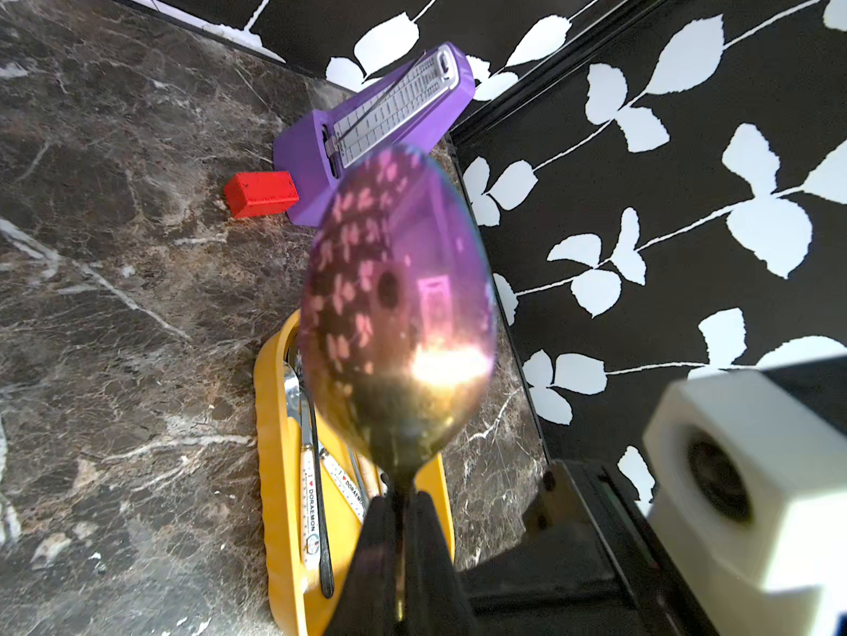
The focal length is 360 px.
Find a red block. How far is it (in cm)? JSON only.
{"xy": [259, 194], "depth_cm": 32.7}
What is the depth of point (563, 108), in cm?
65.4
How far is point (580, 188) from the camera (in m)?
0.652
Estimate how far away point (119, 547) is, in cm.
22.2
